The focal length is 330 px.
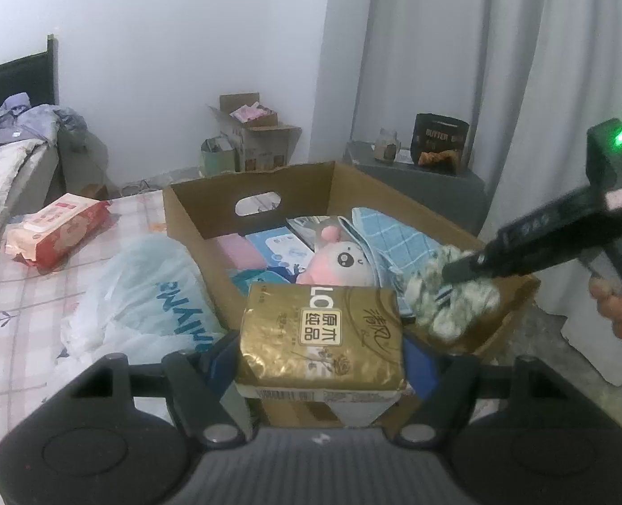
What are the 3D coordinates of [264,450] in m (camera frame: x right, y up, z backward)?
(-0.009, -0.037, -0.055)

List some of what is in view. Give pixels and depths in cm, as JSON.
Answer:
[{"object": "cloth", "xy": [451, 297], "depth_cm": 25.6}, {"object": "open brown cardboard box", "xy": [210, 220], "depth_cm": 46.6}]

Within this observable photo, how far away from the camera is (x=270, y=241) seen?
47.9 cm

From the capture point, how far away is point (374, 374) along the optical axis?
0.390 feet

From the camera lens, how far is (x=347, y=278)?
35.7 cm

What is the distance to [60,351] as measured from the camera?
290 mm

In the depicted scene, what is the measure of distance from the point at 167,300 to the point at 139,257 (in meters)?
0.062

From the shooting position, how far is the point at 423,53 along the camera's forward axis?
4.320 ft

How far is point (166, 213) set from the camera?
40.2 cm

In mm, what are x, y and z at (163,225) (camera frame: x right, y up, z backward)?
(-255, 48, -538)

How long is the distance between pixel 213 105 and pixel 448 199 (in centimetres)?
149.0

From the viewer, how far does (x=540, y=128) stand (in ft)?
3.102

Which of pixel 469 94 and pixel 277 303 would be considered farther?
pixel 469 94

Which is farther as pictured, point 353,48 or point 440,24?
point 353,48

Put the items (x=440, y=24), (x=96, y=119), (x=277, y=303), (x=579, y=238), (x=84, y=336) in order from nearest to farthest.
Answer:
1. (x=277, y=303)
2. (x=579, y=238)
3. (x=84, y=336)
4. (x=440, y=24)
5. (x=96, y=119)

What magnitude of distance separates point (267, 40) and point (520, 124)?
153.3 cm

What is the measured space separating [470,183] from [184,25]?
1.725m

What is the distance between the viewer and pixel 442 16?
3.836 ft
